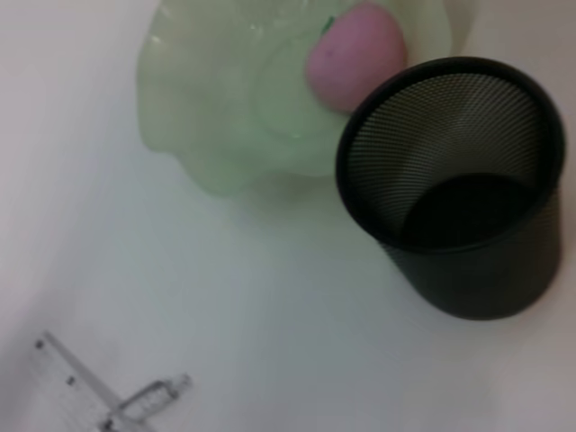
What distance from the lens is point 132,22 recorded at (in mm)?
499

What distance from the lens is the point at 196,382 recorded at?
0.326 meters

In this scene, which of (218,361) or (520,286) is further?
(218,361)

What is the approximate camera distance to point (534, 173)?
0.247 meters

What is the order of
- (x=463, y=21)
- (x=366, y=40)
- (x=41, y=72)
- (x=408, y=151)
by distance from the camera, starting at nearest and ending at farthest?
(x=408, y=151) → (x=366, y=40) → (x=463, y=21) → (x=41, y=72)

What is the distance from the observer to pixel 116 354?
0.359 meters

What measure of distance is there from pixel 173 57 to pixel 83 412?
242mm

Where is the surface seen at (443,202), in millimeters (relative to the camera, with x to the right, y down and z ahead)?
(80, -8, 292)

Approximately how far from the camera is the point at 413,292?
29.2cm

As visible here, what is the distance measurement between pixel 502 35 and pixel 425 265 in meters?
0.198

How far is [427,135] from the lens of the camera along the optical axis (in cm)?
25.6

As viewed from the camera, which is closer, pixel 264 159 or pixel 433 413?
pixel 433 413

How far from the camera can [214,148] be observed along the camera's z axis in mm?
359

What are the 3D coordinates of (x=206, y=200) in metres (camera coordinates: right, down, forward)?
(-0.061, -0.012, 0.380)

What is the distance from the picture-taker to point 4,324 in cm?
41.5

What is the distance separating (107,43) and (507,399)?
0.440 m

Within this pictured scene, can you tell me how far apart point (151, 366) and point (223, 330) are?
5.4 cm

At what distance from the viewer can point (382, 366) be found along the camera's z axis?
28.2cm

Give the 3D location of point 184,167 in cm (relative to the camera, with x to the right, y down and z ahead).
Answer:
(-6.7, -3.0, 33.3)

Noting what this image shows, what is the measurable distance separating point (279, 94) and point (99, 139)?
0.170m

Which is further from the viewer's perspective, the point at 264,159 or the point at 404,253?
the point at 264,159

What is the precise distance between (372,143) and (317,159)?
0.340 feet

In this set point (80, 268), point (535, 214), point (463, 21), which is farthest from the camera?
point (80, 268)
